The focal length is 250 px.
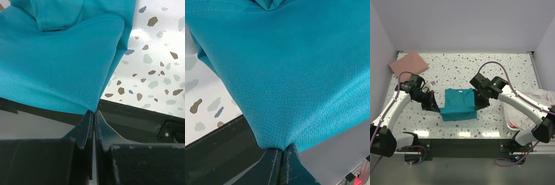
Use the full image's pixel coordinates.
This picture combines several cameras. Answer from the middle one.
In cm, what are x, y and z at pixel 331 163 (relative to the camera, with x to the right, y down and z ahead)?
(14.6, 19.2, 64.4)

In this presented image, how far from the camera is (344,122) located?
0.149m

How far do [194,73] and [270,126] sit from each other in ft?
0.500

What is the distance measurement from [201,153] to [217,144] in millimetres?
22

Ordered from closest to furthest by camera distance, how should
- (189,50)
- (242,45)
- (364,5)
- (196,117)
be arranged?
(242,45)
(364,5)
(189,50)
(196,117)

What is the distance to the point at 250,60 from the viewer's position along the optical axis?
168 mm

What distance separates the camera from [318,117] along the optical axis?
137 mm

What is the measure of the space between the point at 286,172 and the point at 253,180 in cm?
1.4

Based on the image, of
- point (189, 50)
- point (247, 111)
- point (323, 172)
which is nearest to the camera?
point (247, 111)

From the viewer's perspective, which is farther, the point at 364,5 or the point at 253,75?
the point at 364,5

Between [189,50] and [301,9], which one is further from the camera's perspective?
[189,50]

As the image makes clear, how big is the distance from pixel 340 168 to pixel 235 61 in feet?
2.090

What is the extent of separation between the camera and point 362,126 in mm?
647

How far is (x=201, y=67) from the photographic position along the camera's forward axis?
0.260 m

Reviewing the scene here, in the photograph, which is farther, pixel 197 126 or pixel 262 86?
pixel 197 126

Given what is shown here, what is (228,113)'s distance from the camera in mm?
318

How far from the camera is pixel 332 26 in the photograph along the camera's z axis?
19.4 centimetres

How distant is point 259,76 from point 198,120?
0.163 m

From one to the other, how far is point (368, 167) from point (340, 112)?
0.817m

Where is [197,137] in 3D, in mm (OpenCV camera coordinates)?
(-97, 55, 306)

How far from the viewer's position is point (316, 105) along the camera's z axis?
0.139 metres

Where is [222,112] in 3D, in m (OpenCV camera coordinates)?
(-0.068, 0.025, 0.310)

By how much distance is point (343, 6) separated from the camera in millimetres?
212
